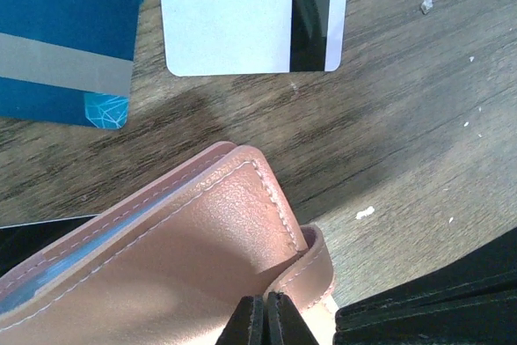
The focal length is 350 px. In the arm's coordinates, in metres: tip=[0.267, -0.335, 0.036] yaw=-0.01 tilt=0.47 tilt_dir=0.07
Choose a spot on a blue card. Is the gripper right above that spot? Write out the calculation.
Blue card: at (58, 34)
Where the gripper would land: (228, 263)
Offset right in the picture ≈ -0.036 m
Offset up in the picture ≈ 0.072 m
Picture right, in the arm's axes = (cos(yaw), sin(yaw)) = (cos(-0.01), sin(-0.01)) = (1.000, -0.010)
Picture up, in the arm's axes = (-sin(yaw), cos(yaw)) = (0.010, 1.000)
Move = offset right · picture right + offset up · picture up = -0.036 · (1.000, -0.010) + 0.072 · (0.010, 1.000) = (-0.035, 0.072) m
New position = tip + move = (0.267, -0.335) + (-0.035, 0.072) = (0.232, -0.263) m
Distance to move = √((-0.035)² + 0.072²) = 0.080 m
Lined up (within 0.02 m)? 0.080 ≥ 0.02, so no
